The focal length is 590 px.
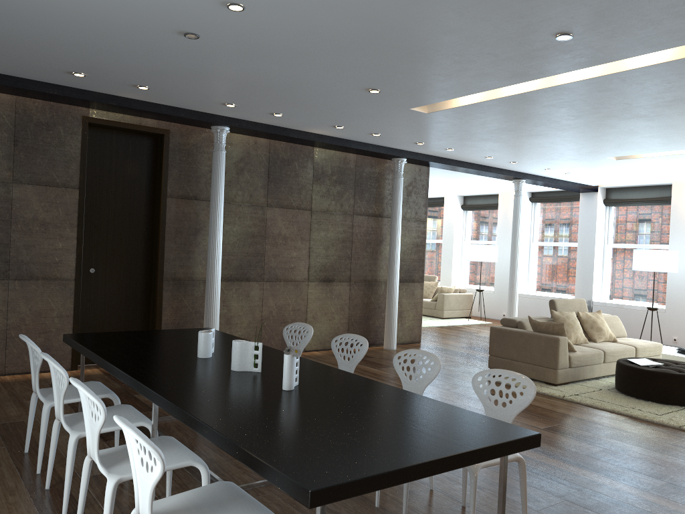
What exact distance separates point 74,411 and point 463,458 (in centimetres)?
392

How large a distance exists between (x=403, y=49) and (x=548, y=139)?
148 inches

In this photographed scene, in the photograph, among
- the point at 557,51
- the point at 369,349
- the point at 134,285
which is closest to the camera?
the point at 557,51

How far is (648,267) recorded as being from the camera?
392 inches

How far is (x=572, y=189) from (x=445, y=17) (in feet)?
29.1

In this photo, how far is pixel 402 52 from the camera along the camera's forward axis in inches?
178

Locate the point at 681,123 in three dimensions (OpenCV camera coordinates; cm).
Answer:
(362, -143, 634)

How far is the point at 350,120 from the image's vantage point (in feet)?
22.8

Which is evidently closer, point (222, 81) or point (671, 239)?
point (222, 81)

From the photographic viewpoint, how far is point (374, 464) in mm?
2080

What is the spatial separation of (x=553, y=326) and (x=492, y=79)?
324 cm

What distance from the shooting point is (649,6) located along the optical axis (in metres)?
3.49

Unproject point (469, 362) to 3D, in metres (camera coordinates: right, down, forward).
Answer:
(1.77, 1.46, 8.23)

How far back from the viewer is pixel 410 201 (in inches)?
374

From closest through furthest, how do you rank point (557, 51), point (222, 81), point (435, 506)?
point (435, 506) → point (557, 51) → point (222, 81)

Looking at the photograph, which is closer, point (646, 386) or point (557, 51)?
point (557, 51)

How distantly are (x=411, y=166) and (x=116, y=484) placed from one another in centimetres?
762

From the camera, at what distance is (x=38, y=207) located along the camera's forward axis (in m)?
6.28

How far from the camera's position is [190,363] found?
366cm

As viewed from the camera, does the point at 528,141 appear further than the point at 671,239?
No

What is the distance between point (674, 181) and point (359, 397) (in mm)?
10085

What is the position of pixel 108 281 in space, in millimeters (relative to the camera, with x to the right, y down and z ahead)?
(-2755, 287, 6970)

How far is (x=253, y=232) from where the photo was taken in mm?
7831
